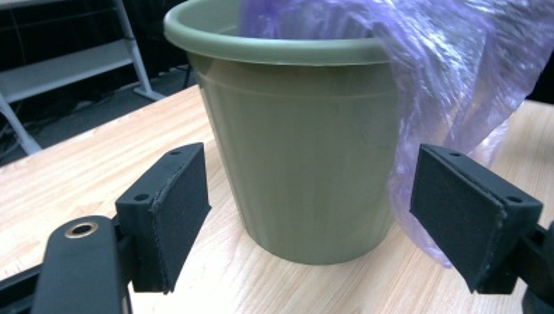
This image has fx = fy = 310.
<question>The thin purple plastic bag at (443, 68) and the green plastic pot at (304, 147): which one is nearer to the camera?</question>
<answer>Comparing the thin purple plastic bag at (443, 68) and the green plastic pot at (304, 147), the smaller distance from the camera belongs to the thin purple plastic bag.</answer>
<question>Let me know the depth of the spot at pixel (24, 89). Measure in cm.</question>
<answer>From the viewpoint of this photo, the spot at pixel (24, 89) is 161.2 cm away.</answer>
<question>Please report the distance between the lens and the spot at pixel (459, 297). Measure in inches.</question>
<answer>In camera coordinates, the spot at pixel (459, 297) has a depth of 9.4 in.</answer>
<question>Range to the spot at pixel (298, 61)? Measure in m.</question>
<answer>The spot at pixel (298, 61) has a depth from the camera of 0.139 m.</answer>
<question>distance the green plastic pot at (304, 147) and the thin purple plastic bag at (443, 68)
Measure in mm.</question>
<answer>Between the green plastic pot at (304, 147) and the thin purple plastic bag at (443, 68), the distance is 87 mm.</answer>
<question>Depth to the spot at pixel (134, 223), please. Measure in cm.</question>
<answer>The spot at pixel (134, 223) lies at roughly 7.0 cm from the camera.</answer>
